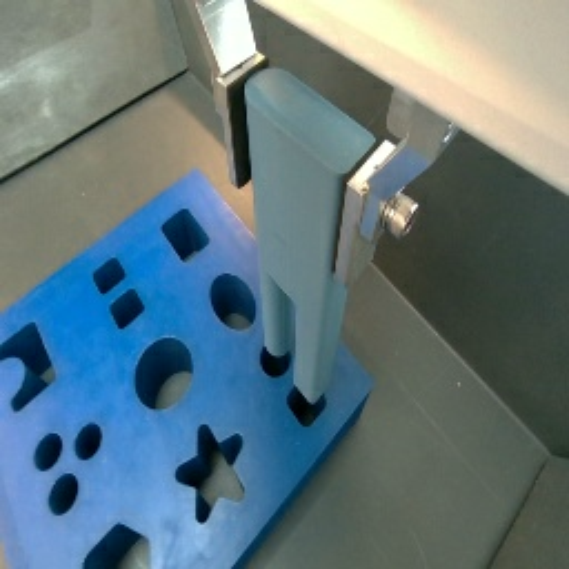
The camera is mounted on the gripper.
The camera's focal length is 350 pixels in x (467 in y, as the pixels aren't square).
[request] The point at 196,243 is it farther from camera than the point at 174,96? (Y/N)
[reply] N
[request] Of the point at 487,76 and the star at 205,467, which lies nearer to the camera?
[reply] the point at 487,76
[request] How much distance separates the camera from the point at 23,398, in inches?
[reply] 10.0 in
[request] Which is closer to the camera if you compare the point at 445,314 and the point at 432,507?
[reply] the point at 432,507
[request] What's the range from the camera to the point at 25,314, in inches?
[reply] 10.9 in
